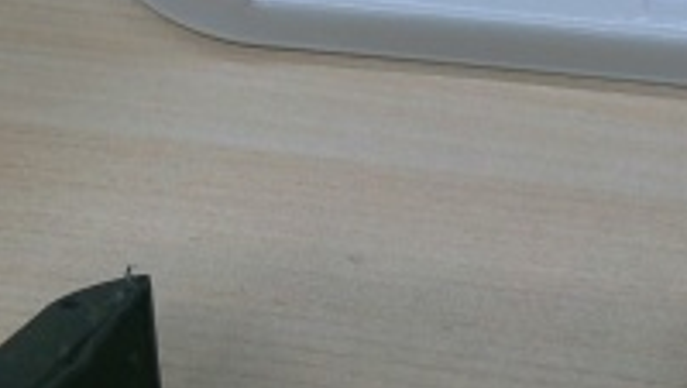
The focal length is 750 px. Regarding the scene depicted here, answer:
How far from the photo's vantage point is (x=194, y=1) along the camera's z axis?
0.447 feet

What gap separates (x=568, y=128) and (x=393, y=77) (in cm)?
3.2

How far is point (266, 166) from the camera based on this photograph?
0.408ft

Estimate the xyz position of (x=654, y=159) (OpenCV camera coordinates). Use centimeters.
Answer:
(5.1, -0.6, 12.0)

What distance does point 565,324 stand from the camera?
10.5 centimetres

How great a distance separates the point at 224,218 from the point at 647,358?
67mm

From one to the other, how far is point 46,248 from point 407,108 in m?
0.06

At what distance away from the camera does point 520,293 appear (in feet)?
0.35

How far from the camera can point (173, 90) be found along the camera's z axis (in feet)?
0.44

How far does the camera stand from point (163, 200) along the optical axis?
0.400ft

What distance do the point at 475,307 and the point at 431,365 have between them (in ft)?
0.04

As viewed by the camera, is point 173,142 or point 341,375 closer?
point 341,375

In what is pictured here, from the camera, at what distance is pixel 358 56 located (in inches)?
5.40

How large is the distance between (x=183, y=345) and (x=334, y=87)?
52mm

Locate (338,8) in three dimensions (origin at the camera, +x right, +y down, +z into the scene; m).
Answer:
(-0.001, -0.031, 0.130)

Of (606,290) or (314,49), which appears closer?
(606,290)

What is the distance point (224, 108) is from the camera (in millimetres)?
132

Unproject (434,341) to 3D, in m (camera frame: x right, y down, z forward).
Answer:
(0.013, 0.021, 0.105)

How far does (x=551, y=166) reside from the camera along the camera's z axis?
12.1cm

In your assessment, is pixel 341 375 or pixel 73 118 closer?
pixel 341 375
